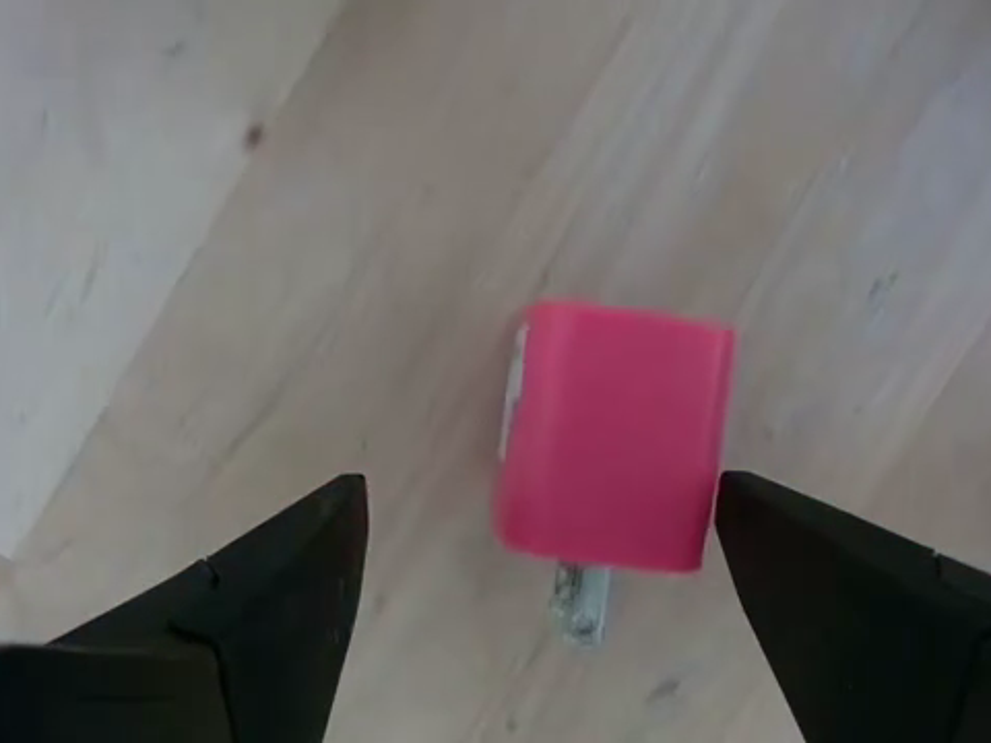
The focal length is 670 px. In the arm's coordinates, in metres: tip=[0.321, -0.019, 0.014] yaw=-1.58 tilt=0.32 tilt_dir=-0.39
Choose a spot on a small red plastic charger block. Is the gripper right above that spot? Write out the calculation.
Small red plastic charger block: pixel (618, 411)
Where the gripper would land: (539, 495)
Error right in the image: about 0.010 m
Error up in the image: about 0.014 m
Image right, in the arm's axes = (cos(yaw), sin(yaw)) = (cos(-1.58), sin(-1.58)) = (-0.009, -1.000)
Image up, in the arm's axes = (-sin(yaw), cos(yaw)) = (1.000, -0.009)
Move = error right * image right + error up * image up = 0.010 * (-0.009, -1.000) + 0.014 * (1.000, -0.009) = (0.014, -0.010) m
New position = tip + move = (0.321, -0.019) + (0.014, -0.010) = (0.335, -0.029) m
Length of the move = sqrt(0.014^2 + (-0.010)^2) = 0.017 m
Lined up (within 0.02 m)? 0.017 < 0.02, so yes
